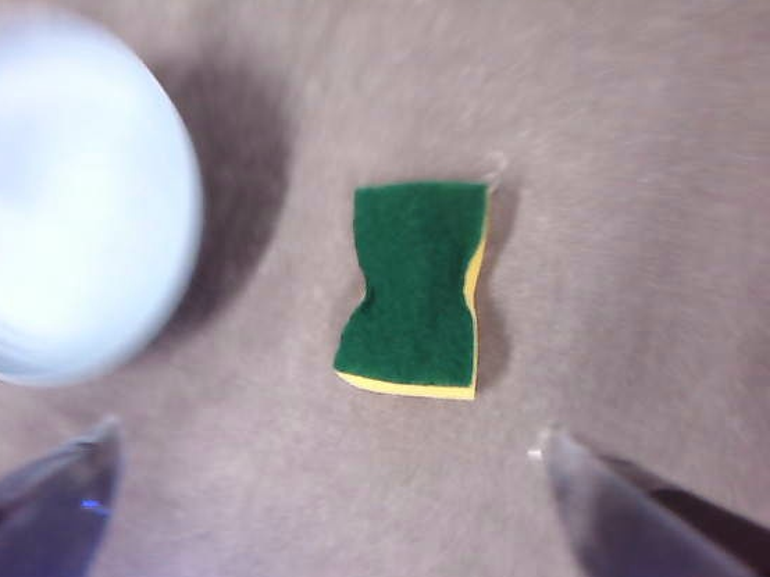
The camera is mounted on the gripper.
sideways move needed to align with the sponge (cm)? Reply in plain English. Something like 3.9 cm right.
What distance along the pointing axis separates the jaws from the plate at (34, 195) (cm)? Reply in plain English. About 31.3 cm along the axis.
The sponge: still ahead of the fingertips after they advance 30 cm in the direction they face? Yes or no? no
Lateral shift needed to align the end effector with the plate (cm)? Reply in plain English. 20.4 cm left.
